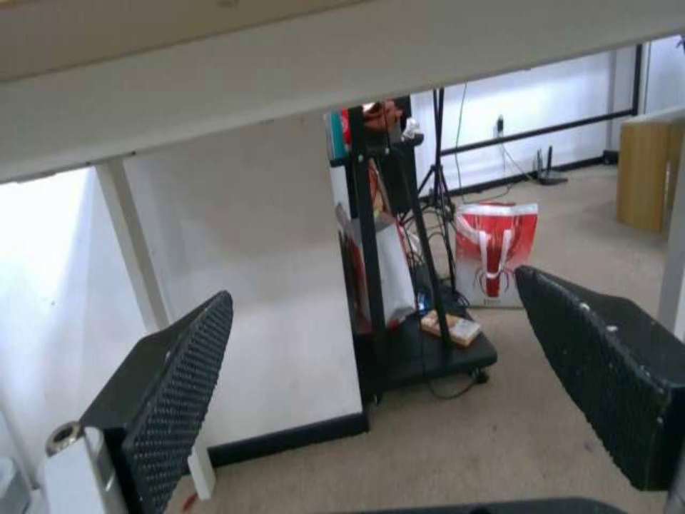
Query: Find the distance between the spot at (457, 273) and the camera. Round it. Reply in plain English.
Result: The camera sees the spot at (457, 273) at a depth of 143 centimetres.
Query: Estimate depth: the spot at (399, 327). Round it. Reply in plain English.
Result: The distance between the lens and the spot at (399, 327) is 125 centimetres.
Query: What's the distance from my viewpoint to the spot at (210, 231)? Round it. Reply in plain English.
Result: The distance between the camera and the spot at (210, 231) comes out to 82 centimetres.
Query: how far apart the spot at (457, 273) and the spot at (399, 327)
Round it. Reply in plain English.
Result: The straight-line distance between the spot at (457, 273) and the spot at (399, 327) is 35 centimetres.
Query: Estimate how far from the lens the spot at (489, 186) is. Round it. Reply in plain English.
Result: The spot at (489, 186) appears at a camera distance of 304 centimetres.
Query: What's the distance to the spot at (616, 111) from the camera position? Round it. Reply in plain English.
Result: The spot at (616, 111) appears at a camera distance of 278 centimetres.
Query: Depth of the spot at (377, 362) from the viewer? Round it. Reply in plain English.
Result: The distance between the lens and the spot at (377, 362) is 108 centimetres.
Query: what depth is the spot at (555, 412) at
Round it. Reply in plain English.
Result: The depth of the spot at (555, 412) is 92 centimetres.
